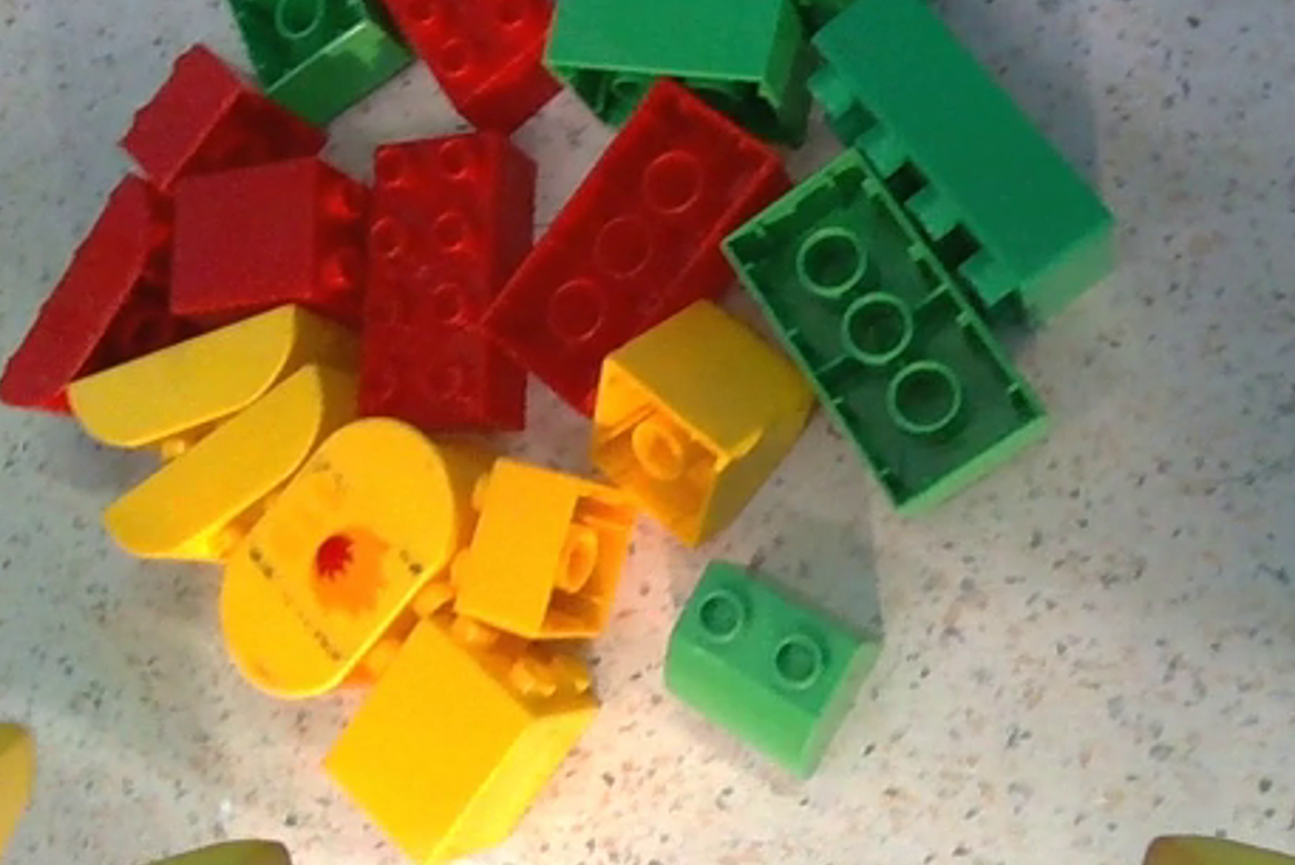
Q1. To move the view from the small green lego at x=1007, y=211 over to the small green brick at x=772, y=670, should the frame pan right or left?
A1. left

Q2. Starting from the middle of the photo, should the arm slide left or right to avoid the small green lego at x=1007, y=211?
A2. left

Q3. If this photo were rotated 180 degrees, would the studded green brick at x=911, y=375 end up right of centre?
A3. no

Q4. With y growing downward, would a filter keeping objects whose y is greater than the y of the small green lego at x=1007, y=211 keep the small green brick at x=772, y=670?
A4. yes

